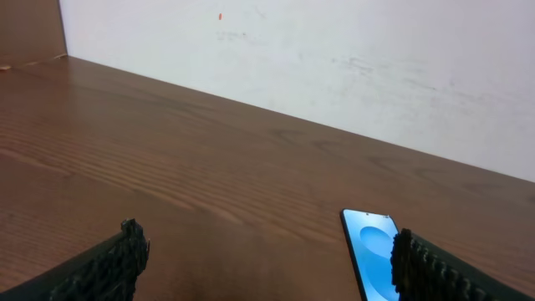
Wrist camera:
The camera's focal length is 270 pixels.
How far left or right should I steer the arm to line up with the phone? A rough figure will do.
Close to 13cm to the right.
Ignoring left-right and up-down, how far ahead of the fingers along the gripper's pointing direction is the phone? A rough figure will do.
20cm forward.
